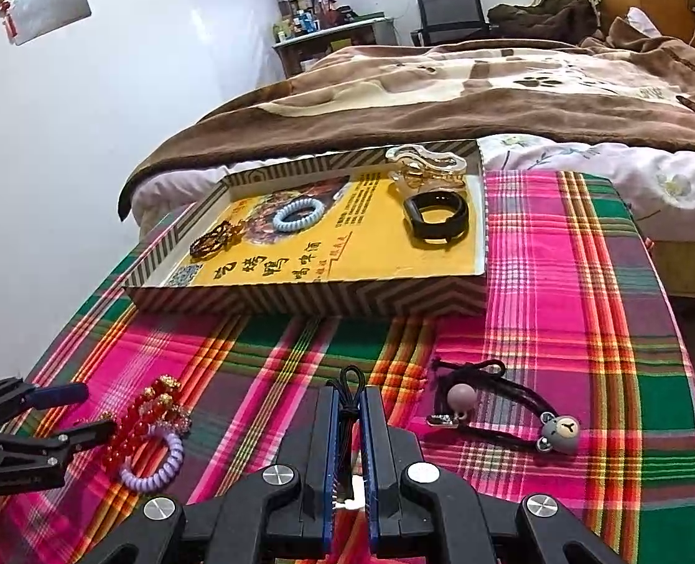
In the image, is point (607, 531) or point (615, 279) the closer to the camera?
point (607, 531)

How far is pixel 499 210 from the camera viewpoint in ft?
1.066

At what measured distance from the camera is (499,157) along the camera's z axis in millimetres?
522

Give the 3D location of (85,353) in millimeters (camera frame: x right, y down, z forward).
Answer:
(-268, 69, 320)

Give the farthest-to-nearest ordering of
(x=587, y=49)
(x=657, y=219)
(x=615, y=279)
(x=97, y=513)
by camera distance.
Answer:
(x=587, y=49), (x=657, y=219), (x=615, y=279), (x=97, y=513)

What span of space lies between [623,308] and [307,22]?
2745mm

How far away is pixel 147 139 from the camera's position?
149.2 cm

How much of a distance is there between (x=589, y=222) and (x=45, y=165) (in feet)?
5.195

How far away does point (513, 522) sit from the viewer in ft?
0.193

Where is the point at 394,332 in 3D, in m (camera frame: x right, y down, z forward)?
(0.031, 0.033, 0.246)

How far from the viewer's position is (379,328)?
0.253 metres

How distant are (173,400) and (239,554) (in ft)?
0.730

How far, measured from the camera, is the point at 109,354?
308mm

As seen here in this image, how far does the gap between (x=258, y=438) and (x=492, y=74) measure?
3.877 feet

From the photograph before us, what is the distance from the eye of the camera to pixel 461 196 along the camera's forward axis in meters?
0.323

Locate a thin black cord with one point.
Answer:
[348,383]

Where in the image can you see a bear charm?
[560,433]

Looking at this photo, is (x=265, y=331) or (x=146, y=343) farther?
(x=146, y=343)

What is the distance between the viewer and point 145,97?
4.731ft
